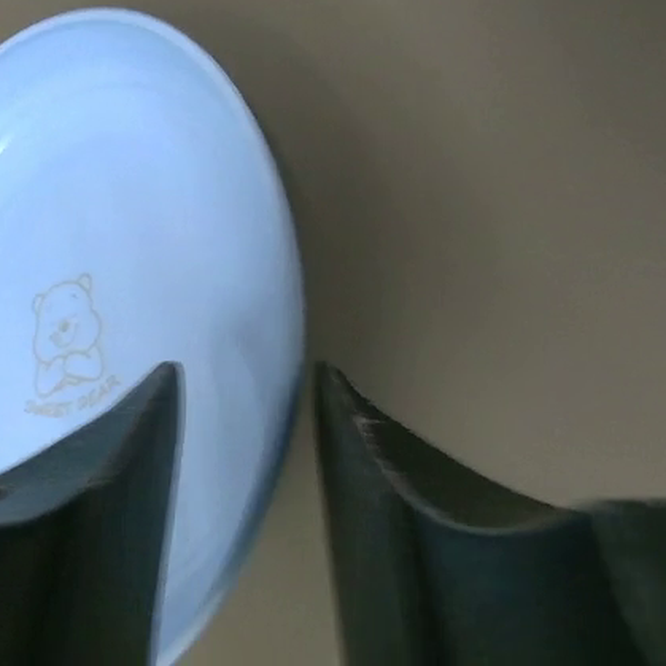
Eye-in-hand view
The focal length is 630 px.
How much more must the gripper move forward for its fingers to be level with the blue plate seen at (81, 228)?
58 millimetres

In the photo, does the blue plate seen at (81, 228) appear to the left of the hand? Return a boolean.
true

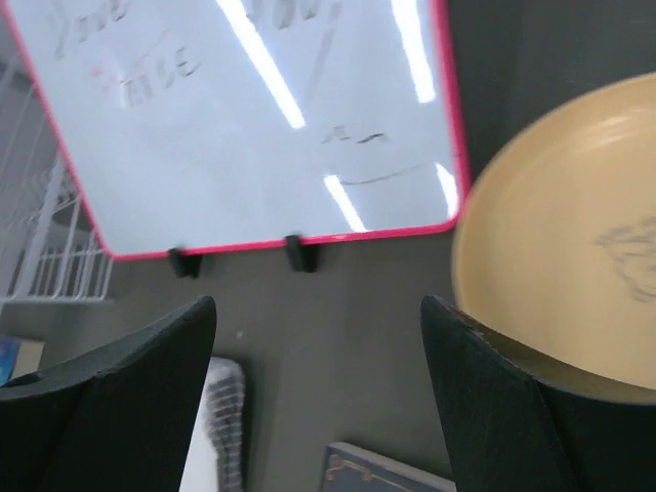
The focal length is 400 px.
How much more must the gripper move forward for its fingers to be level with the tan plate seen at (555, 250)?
69 millimetres

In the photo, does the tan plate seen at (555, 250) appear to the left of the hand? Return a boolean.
false

